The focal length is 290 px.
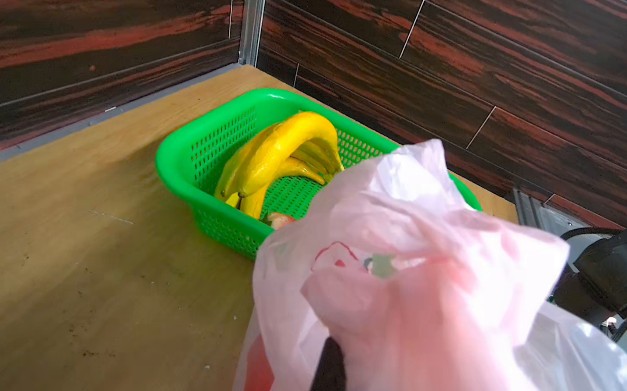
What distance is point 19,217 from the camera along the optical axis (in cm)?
33.9

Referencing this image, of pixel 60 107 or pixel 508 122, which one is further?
pixel 508 122

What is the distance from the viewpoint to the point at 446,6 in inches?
20.63

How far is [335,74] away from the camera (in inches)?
27.25

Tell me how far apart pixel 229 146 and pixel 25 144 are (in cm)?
25.4

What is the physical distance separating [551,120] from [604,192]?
20.0cm

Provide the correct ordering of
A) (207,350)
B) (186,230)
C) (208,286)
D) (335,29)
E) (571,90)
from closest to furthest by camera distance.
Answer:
(207,350) → (208,286) → (186,230) → (571,90) → (335,29)

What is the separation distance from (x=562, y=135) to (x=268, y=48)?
681 millimetres

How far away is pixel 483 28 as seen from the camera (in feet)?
1.687

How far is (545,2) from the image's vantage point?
0.459 metres

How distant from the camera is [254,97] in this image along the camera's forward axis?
431mm

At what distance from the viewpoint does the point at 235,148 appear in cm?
42.8

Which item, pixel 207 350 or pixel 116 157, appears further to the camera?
pixel 116 157

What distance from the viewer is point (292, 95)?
1.543 ft

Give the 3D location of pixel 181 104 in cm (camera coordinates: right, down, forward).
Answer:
(-22.7, -14.9, 54.0)

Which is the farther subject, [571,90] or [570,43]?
[571,90]

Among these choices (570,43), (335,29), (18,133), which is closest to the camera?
(18,133)

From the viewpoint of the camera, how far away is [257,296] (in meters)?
0.127

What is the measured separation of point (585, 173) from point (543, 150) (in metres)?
0.101

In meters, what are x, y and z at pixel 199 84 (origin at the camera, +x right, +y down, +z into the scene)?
(-0.218, -0.203, 0.597)

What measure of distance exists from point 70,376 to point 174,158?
0.609ft

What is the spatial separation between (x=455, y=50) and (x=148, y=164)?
569 mm

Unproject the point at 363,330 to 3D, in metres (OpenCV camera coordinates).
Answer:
(0.013, 0.032, 0.075)
